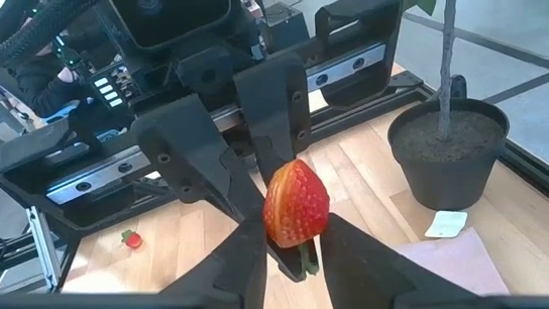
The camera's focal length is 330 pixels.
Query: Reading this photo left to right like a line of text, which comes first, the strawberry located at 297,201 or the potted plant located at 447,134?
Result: the strawberry
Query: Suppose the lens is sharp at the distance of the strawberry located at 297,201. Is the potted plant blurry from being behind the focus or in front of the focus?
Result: behind the focus
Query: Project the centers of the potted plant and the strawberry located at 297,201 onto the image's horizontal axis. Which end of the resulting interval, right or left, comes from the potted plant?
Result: right
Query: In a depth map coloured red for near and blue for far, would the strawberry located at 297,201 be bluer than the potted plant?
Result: no
